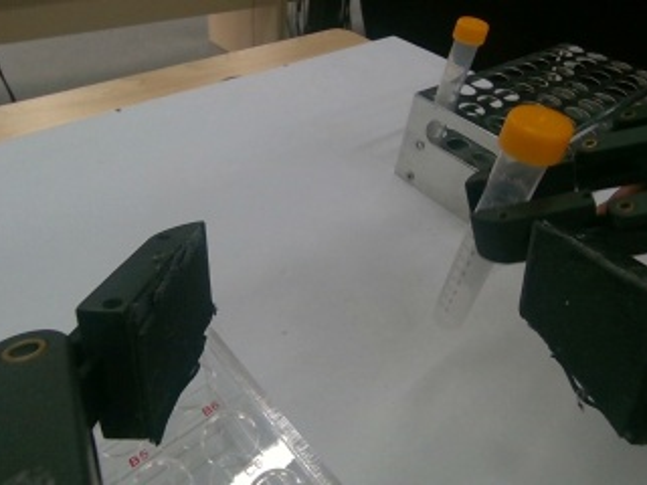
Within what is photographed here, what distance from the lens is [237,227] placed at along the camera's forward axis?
0.310 m

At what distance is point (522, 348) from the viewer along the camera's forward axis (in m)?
0.260

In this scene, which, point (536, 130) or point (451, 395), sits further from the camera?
point (451, 395)

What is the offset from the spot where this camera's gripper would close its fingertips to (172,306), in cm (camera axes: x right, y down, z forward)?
(-3.6, 0.9, -3.4)

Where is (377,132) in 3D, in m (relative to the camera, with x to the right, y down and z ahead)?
(0.051, -0.106, 0.423)

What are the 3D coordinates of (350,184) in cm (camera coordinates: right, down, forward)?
(2.2, -4.7, 35.9)

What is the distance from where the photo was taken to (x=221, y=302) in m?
0.263

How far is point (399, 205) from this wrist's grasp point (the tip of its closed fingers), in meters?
0.242

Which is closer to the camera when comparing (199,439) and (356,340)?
(199,439)

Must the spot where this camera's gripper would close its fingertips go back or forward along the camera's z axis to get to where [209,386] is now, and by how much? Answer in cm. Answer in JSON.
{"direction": "forward", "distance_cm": 4.0}

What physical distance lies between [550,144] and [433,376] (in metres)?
0.149

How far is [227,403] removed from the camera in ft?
0.481

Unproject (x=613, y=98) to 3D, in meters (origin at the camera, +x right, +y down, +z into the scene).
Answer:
(0.236, -0.118, 0.355)

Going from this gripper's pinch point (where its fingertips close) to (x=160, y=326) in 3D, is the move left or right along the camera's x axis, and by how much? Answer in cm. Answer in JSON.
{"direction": "left", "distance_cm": 3.6}

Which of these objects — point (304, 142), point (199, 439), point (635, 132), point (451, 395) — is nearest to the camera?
point (635, 132)

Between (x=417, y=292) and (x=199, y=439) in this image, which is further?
(x=417, y=292)

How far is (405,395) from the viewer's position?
0.760 feet

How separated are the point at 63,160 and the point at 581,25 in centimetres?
105.3

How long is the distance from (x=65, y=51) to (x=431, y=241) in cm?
228.8

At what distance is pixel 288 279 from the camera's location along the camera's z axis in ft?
0.922

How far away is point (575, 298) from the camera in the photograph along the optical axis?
8.3 centimetres

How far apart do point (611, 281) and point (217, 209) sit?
10.99 inches

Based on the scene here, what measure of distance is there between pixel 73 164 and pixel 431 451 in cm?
32.4

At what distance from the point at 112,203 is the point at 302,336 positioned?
0.174 m

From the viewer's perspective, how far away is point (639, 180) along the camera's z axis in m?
0.168

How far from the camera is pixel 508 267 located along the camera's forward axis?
30.8 centimetres

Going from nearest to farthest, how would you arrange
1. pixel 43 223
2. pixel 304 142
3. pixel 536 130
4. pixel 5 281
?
pixel 536 130, pixel 5 281, pixel 43 223, pixel 304 142
